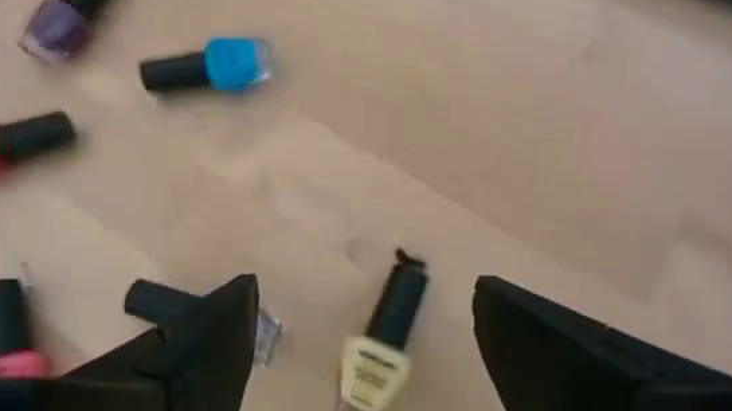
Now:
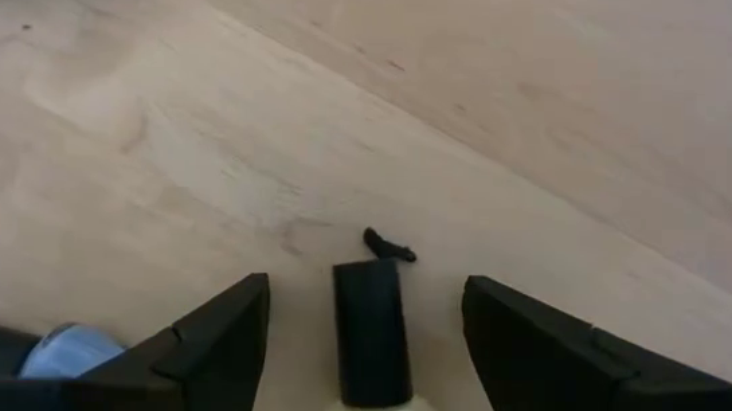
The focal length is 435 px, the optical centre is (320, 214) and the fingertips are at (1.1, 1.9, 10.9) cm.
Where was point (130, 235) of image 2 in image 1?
[258, 244]
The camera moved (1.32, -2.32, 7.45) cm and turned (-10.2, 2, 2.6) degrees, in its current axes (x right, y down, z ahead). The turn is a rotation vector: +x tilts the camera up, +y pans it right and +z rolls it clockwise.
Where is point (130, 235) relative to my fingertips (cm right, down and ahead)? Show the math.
Same point in image 1: (258, 244)
Lens distortion: small
Without the rotation = (258, 244) rotated by (10.2, -2, -2.6) degrees = (242, 169)
Parallax in x = 242 − 130 = 112 px
Pixels from centre = 242 − 320 = -78 px
Depth = (focal length × move right − pixels from centre × move ahead) / parallax = (435 × 1.32 − (-78) × 7.45) / 112 = (574.2 − (-581.1)) / 112 = 1155.3 / 112 = 10.3 cm
Right of the camera = (x − centre x) × depth / focal length = (130 − 320) × 10.3 / 435 = -4.5 cm
Down from the camera = (y − centre y) × depth / focal length = (235 − 214) × 10.3 / 435 = 0.5 cm
From the fingertips = (right, down, depth) − fingertips = (-4.5, 0.5, 10.3) − (1.1, 1.9, 10.9) = (-5.6, -1.4, -0.6) cm
Between the fingers? no
